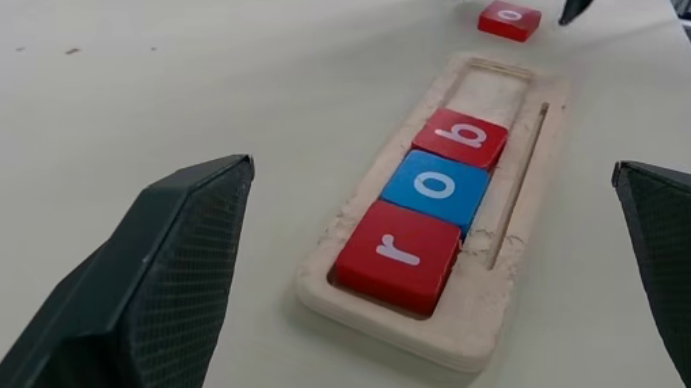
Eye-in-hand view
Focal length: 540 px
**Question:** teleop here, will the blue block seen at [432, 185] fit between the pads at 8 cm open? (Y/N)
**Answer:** Y.

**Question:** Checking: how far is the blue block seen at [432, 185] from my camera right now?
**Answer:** 20.2 cm.

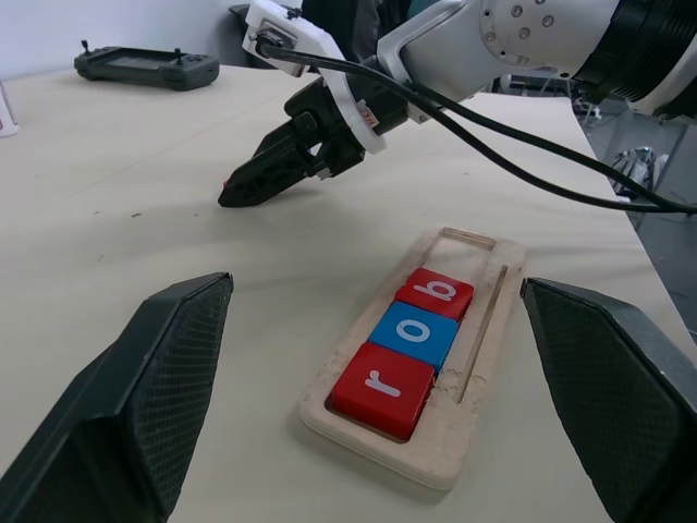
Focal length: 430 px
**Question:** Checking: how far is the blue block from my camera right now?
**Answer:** 19.1 cm.

